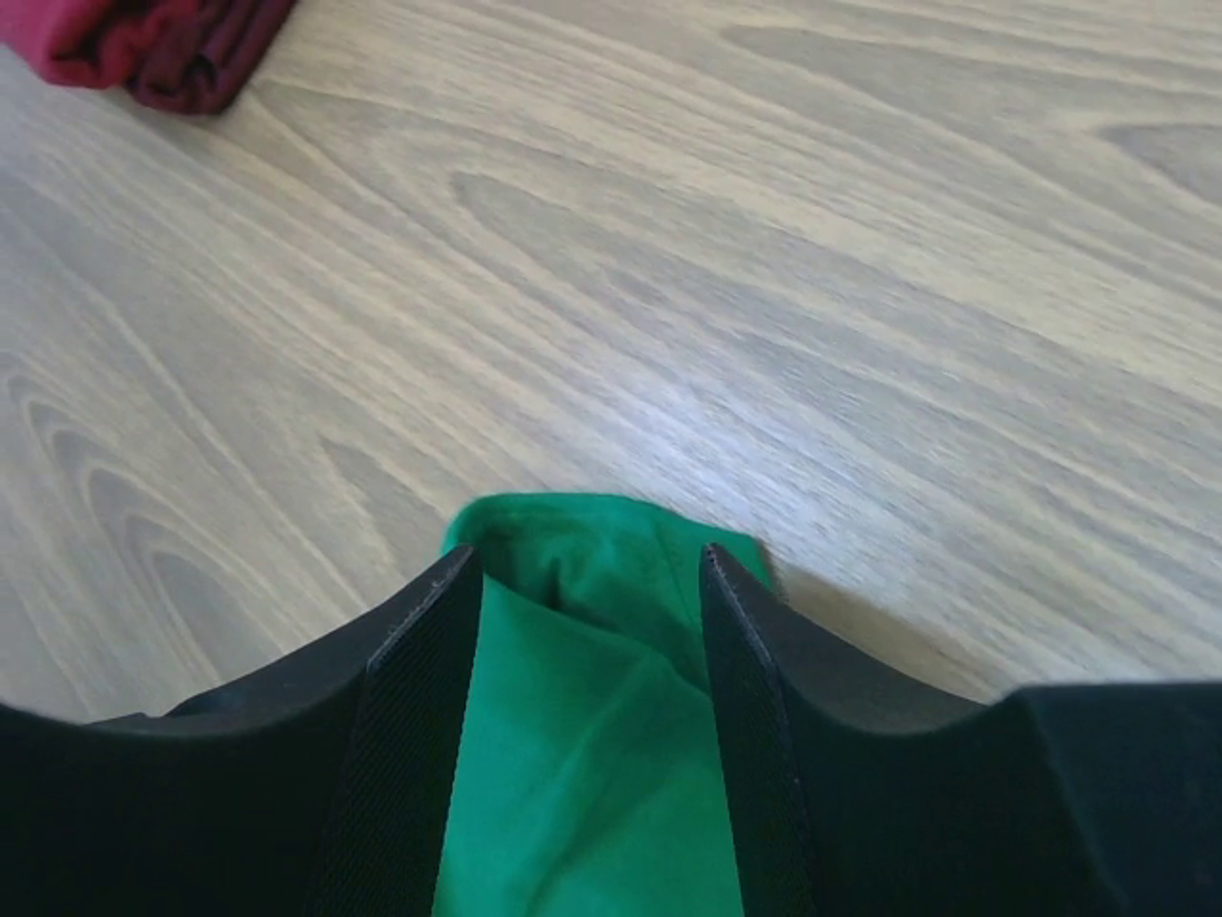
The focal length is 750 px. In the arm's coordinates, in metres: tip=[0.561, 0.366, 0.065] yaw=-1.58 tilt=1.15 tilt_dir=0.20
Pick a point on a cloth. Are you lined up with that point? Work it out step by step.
Cloth: pixel (587, 810)
Spot straight below the gripper: (650, 573)
Offset right in the picture ≈ -0.015 m
Offset up in the picture ≈ -0.053 m
Picture right, in the arm's axes = (cos(yaw), sin(yaw)) = (cos(-1.58), sin(-1.58)) = (-0.009, -1.000)
Picture up, in the arm's axes = (-sin(yaw), cos(yaw)) = (1.000, -0.009)
Move = offset right × picture right + offset up × picture up = -0.015 × (-0.009, -1.000) + (-0.053) × (1.000, -0.009) = (-0.053, 0.015) m
Target = tip + move = (0.561, 0.366) + (-0.053, 0.015) = (0.508, 0.381) m
Length of the move = √((-0.053)² + 0.015²) = 0.055 m
Lined up (within 0.02 m)? 0.055 ≥ 0.02, so no
